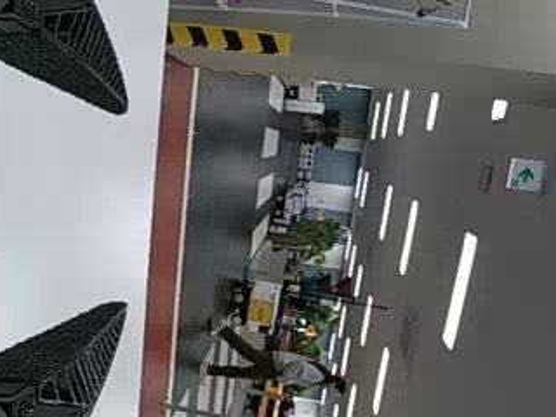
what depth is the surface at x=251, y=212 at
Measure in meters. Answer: 6.26 m
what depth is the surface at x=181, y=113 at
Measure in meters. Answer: 2.85 m
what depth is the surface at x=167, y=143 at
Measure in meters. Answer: 2.68 m
